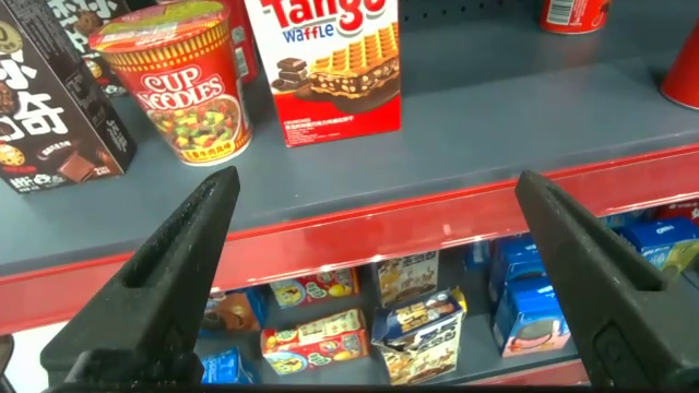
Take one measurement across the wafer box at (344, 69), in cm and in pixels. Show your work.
True size ≈ 9.4 cm
Opposite edges: (266, 73), (398, 67)
Apparent size = √((398 − 266)² + (73 − 67)²) = 132 px
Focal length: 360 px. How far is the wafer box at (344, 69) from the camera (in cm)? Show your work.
Depth = focal length × true size / apparent size = 360 × 9.4 / 132 = 25.6 cm
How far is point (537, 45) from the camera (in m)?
0.39
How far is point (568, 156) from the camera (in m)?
0.26
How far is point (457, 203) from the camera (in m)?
0.25
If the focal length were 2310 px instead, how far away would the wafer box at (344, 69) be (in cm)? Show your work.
Depth = focal length × true size / apparent size = 2310 × 9.4 / 132 = 164.5 cm
